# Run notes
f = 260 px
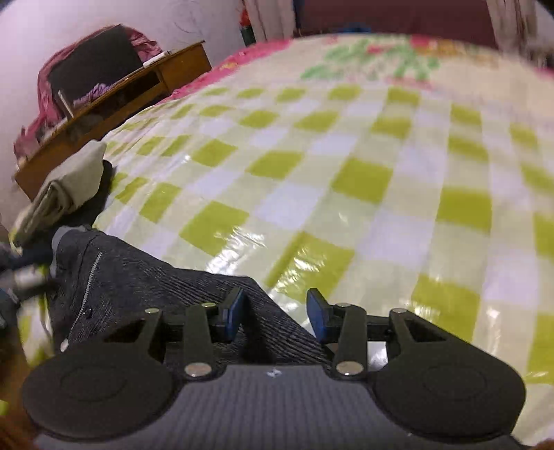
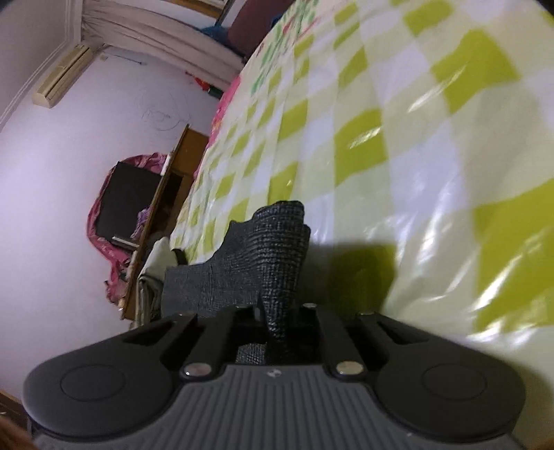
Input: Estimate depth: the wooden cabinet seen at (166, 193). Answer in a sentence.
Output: The range from the camera to the wooden cabinet seen at (166, 193) is 163.8 centimeters.
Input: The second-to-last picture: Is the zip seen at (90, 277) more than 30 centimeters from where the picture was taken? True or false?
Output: false
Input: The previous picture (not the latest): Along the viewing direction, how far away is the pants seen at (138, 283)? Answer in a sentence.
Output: In camera coordinates, the pants seen at (138, 283) have a depth of 18.9 centimeters.
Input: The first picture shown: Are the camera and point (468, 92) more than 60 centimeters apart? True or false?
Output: false
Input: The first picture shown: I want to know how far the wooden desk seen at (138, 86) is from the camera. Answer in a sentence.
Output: By my estimate, the wooden desk seen at (138, 86) is 120.4 centimeters from the camera.
